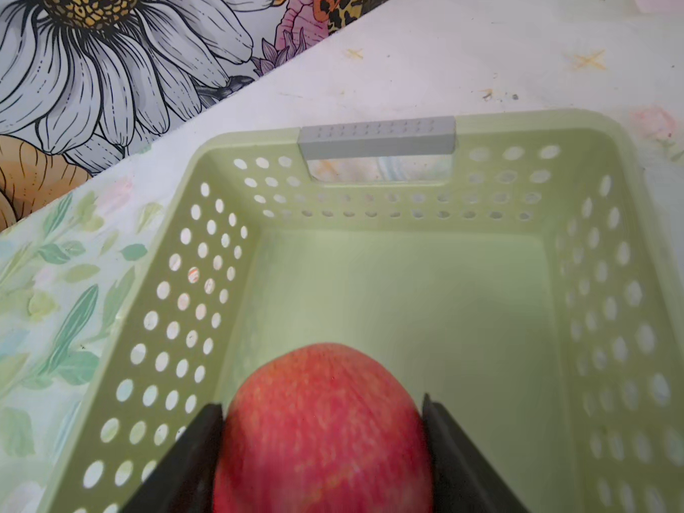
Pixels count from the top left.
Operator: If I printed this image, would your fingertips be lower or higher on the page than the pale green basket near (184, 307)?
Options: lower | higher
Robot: lower
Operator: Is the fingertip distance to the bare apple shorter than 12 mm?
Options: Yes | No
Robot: No
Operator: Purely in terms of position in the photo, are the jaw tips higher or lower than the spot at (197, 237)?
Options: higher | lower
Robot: lower
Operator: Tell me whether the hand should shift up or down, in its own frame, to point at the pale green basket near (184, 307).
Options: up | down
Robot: down
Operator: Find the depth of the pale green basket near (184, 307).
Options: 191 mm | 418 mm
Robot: 191 mm
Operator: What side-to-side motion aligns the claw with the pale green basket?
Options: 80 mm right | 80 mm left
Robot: 80 mm left
